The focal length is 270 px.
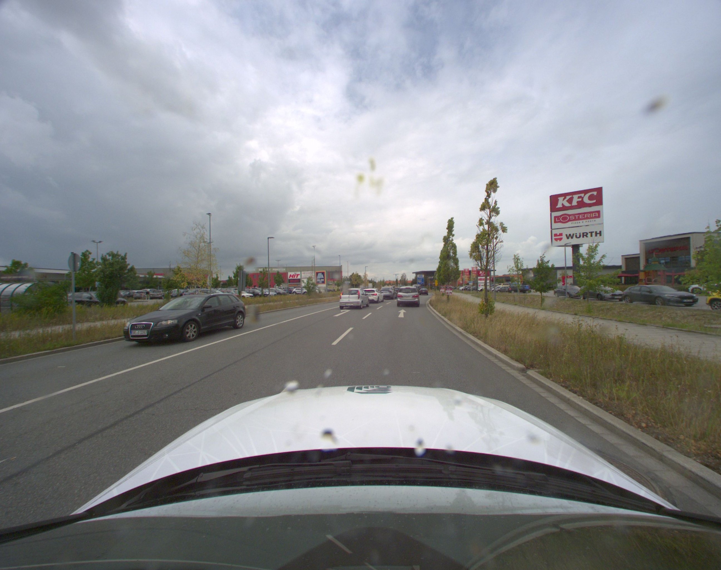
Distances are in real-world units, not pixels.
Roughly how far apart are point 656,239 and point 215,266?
72844 millimetres

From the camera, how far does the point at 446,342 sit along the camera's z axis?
7.48 metres

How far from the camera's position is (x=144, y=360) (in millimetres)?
6032

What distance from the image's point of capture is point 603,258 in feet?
59.8

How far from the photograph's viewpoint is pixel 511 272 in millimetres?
32300

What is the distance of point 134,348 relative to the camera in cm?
746

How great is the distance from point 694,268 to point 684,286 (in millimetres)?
958

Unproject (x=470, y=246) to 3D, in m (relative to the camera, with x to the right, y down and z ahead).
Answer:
(4.33, -1.48, 11.10)

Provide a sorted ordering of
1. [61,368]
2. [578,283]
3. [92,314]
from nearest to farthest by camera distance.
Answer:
[61,368] < [92,314] < [578,283]

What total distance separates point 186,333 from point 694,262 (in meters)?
19.5

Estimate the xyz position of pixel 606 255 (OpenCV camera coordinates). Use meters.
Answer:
(16.18, -1.87, 18.14)

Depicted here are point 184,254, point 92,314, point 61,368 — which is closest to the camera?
point 61,368

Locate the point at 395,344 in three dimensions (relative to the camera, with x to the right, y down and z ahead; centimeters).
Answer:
(80, 160, 709)

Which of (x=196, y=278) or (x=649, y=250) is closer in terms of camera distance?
(x=196, y=278)

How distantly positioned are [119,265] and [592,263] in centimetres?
3463

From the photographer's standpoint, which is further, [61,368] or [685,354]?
[61,368]

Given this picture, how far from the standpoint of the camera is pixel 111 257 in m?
21.4

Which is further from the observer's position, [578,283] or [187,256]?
[187,256]

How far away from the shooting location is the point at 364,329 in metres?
9.61

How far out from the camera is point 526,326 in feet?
25.1

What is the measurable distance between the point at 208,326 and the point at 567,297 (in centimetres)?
3375

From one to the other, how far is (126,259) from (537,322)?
2874 centimetres

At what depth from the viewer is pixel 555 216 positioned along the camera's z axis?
2157 inches
